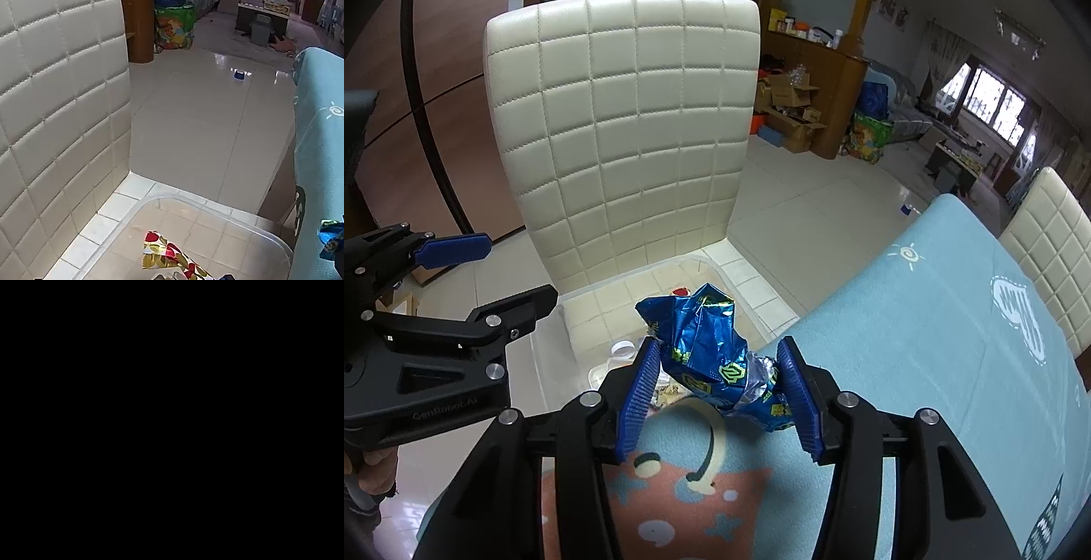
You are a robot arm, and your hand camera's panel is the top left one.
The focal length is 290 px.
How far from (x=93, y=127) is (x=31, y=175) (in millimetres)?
136

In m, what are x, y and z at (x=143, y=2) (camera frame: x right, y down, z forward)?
(-0.178, -1.040, 1.996)

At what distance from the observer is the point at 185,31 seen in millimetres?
2494

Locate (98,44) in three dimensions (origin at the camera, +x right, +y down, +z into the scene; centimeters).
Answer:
(-10.1, -14.3, 39.9)

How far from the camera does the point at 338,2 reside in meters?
4.23

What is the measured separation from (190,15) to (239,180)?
70.03 inches

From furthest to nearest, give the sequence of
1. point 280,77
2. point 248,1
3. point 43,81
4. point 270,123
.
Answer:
point 248,1 > point 280,77 > point 270,123 > point 43,81

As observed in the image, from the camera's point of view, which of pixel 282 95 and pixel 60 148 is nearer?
pixel 60 148

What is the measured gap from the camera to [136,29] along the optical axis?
2106 millimetres

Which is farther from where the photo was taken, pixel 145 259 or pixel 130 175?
pixel 130 175

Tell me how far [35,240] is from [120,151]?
9.51 inches

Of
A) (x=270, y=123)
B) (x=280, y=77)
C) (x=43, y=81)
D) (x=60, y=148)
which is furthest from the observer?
(x=280, y=77)

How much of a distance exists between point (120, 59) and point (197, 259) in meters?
0.33

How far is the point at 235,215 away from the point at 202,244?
0.21 meters

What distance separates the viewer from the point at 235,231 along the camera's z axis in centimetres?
35.3

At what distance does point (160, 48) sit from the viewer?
249.3cm

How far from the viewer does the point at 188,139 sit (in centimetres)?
150.9

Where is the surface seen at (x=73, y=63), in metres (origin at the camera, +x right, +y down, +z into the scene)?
(-0.128, -0.108, 0.368)

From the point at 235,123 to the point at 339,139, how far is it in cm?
140.6

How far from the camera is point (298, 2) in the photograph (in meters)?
4.85

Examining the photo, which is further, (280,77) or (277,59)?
(277,59)

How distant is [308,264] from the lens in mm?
191

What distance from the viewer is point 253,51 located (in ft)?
9.03
